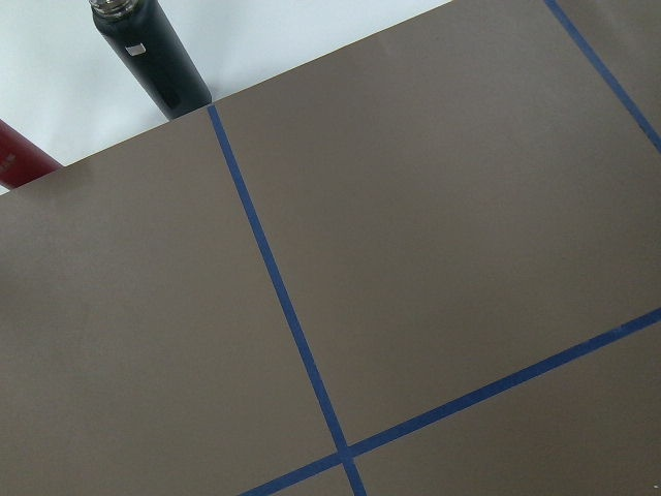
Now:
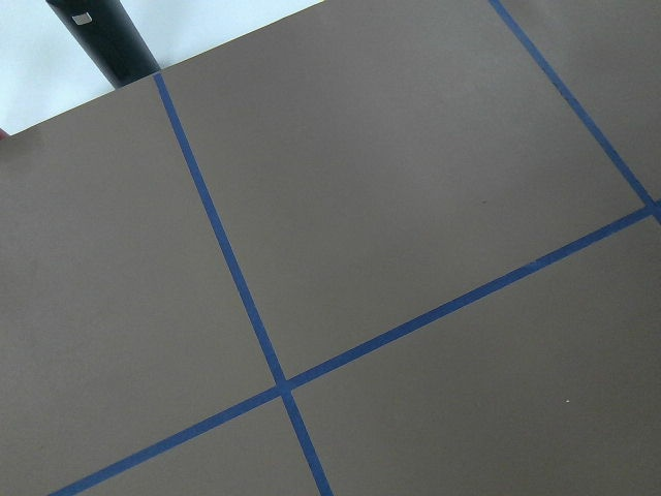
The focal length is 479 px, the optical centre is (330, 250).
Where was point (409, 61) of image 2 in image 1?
[479, 97]
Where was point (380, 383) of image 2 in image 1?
[449, 455]
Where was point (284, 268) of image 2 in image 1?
[345, 322]
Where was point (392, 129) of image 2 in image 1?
[462, 173]
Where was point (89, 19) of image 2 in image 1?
[143, 49]
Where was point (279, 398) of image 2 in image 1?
[340, 466]
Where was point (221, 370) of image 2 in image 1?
[279, 431]
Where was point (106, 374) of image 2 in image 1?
[160, 429]
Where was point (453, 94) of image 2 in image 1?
[528, 135]
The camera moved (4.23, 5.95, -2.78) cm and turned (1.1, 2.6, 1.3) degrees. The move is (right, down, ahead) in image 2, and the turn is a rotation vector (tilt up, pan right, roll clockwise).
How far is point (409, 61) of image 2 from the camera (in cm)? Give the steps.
Same point in image 1: (479, 97)
Lens distortion: small
With the camera's turn undone = (479, 97) rotated by (-1.1, -2.6, -1.3) degrees = (451, 106)
Shift in y = 106 - 61 = 45 px
Pixels from centre = 106 - 250 = -144 px
Depth = (focal length × move down - pixels from centre × move ahead) / shift = (479 × 5.95 - (-144) × (-2.78)) / 45 = (2850.05 - 400.32) / 45 = 2449.73 / 45 = 54.4 cm
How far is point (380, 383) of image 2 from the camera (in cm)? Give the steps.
Same point in image 1: (449, 455)
Lens distortion: small
With the camera's turn undone = (449, 455) rotated by (-1.1, -2.6, -1.3) degrees = (432, 461)
Shift in y = 461 - 383 = 78 px
Pixels from centre = 461 - 250 = 211 px
Depth = (focal length × move down - pixels from centre × move ahead) / shift = (479 × 5.95 - 211 × (-2.78)) / 78 = (2850.05 - (-586.58)) / 78 = 3436.63 / 78 = 44.1 cm
